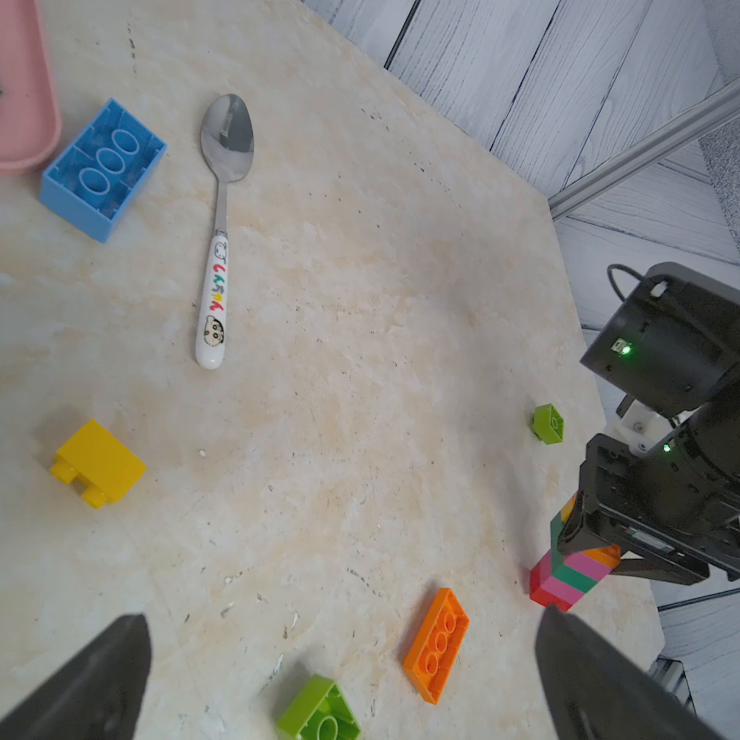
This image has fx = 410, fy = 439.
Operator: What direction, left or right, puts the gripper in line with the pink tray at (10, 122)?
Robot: The answer is left.
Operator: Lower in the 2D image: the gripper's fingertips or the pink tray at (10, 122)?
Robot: In the 2D image, the gripper's fingertips appear lower than the pink tray at (10, 122).
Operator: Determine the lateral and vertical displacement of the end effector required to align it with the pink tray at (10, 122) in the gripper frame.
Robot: The gripper should go 15.8 cm left and 10.7 cm up.
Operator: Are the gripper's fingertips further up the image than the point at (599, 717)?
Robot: Yes.
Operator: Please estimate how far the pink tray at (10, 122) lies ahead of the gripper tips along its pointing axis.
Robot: 17.4 cm forward.
